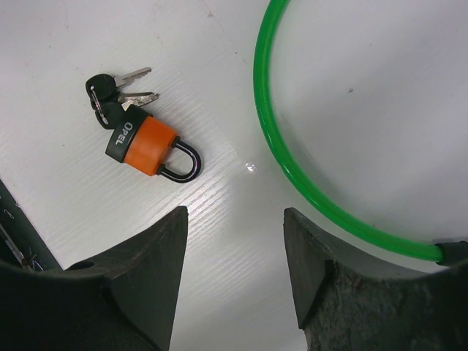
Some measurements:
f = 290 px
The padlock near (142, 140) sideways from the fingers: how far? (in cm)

left by 7.2 cm

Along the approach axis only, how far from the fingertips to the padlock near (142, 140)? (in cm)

8.2 cm

